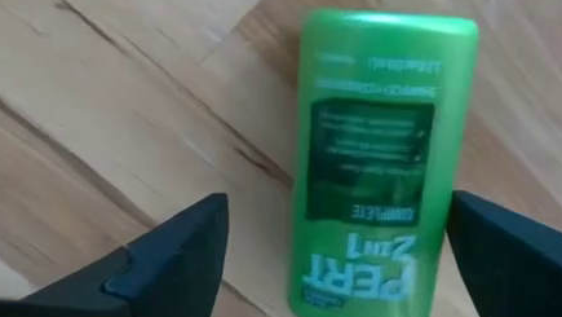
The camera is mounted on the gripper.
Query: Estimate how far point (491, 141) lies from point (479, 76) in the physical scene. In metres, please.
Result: 0.019
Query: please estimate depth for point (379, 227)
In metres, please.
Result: 0.092
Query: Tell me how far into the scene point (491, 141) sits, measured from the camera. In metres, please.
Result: 0.113
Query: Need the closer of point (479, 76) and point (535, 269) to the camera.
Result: point (535, 269)
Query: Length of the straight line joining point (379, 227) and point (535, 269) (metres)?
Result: 0.031
